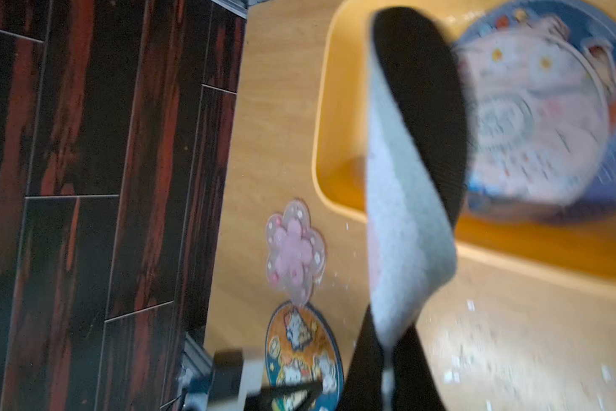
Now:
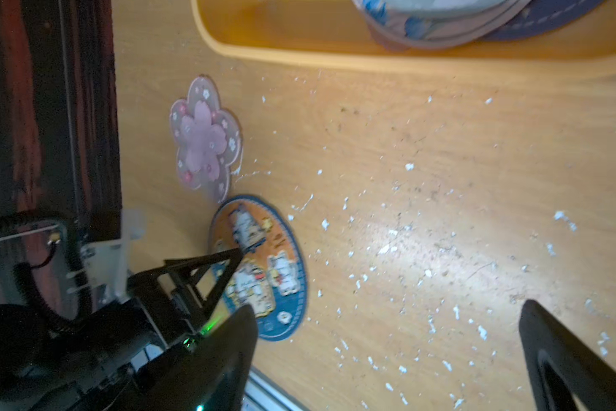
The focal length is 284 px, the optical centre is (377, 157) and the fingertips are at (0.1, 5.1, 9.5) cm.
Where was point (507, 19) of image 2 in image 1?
[550, 215]
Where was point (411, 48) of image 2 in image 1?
[475, 216]
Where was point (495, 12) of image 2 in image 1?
[541, 208]
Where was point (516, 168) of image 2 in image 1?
[565, 324]
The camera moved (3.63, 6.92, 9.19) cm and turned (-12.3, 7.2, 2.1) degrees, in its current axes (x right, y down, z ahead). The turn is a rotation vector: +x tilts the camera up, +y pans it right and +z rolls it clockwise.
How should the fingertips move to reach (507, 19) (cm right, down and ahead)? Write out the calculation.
Same point in image 1: (550, 215)
Lens distortion: small, but non-square pixels can throw off triangulation
Depth ≈ 18.7 cm
Right of the camera ≈ 8.6 cm
Down from the camera ≈ -8.5 cm
Offset = (right, down, depth) − fingertips = (8.6, -8.5, 18.7) − (0.1, 5.1, 9.5) = (8.5, -13.6, 9.2) cm
Is that point where the fingertips would close? no
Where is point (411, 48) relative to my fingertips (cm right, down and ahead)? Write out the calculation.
Same point in image 1: (475, 216)
Lens distortion: small, but non-square pixels can throw off triangulation
Depth ≈ 22.4 cm
Right of the camera ≈ 2.6 cm
Down from the camera ≈ -8.0 cm
Offset = (right, down, depth) − fingertips = (2.6, -8.0, 22.4) − (0.1, 5.1, 9.5) = (2.5, -13.1, 12.9) cm
Is that point where the fingertips would close? no
